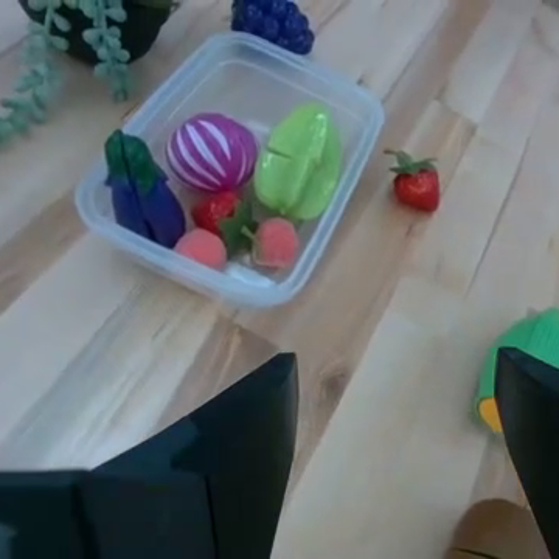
[request] If the screen darkens row by row starting at the bottom, which of the strawberry @ [416, 179] or the tupperware goes dark first? Return JSON.
[reply] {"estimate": "the strawberry"}
[request] Which way would a fan aimed from the strawberry @ [416, 179] at the tupperware push the air, right or left as seen by the camera? Return JSON.
[reply] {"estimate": "left"}
[request] From the camera's view, does the tupperware add to the count of things on the gripper's left side? Return JSON.
[reply] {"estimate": "yes"}
[request] Poking the blue-purple toy eggplant so it moves toward the image's vertical centre line: right or left side? Return JSON.
[reply] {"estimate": "left"}
[request] Would turning the camera to the right make the blue-purple toy eggplant drift toward the edge of the frame? Return JSON.
[reply] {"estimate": "yes"}
[request] Measuring in pixels up from the bottom edge of the photo, is the tupperware at a lesser height than the blue-purple toy eggplant? Return JSON.
[reply] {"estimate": "no"}
